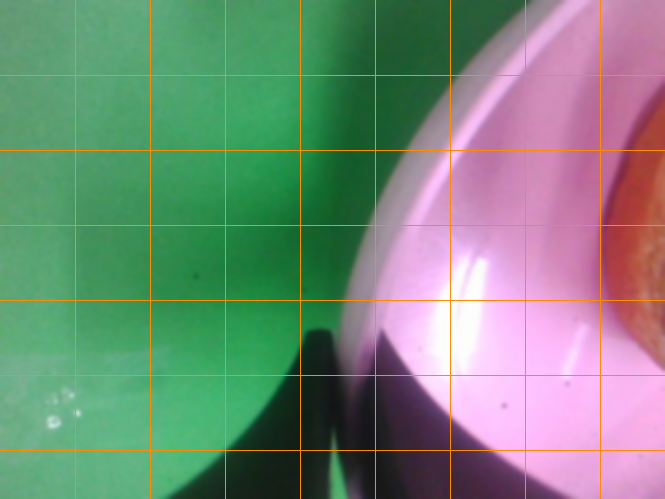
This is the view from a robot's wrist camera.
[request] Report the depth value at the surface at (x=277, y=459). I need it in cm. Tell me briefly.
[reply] That's 6.7 cm.
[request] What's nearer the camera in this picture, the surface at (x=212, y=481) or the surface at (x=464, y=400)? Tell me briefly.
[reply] It's the surface at (x=212, y=481).
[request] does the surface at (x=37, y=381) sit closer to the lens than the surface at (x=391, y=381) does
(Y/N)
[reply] N.
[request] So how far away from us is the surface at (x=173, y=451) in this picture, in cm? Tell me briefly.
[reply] About 15.3 cm from the camera.
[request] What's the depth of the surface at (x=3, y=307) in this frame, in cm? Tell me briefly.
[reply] The surface at (x=3, y=307) sits about 12.9 cm away.
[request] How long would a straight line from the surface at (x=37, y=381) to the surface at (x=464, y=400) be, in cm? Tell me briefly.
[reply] Roughly 11.2 cm.
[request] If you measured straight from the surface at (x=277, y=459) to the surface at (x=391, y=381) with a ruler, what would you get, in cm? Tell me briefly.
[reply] Looks like 3.2 cm.
